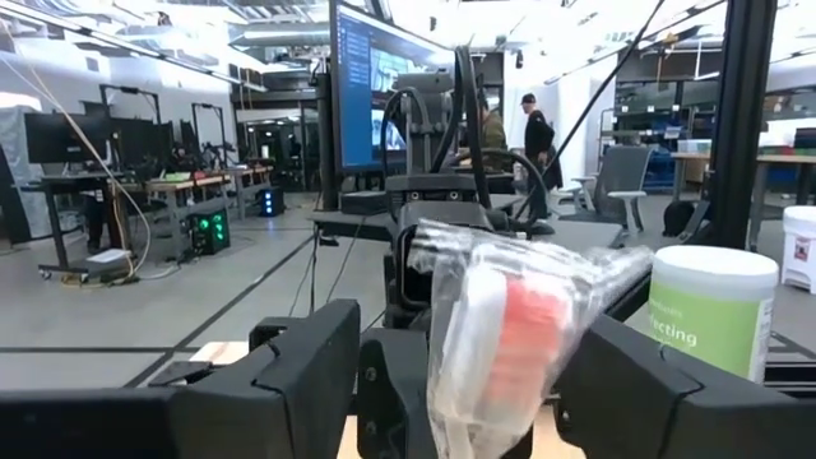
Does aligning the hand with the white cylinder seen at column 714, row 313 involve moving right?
yes
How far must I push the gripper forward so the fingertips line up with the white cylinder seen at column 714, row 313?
247 millimeters.
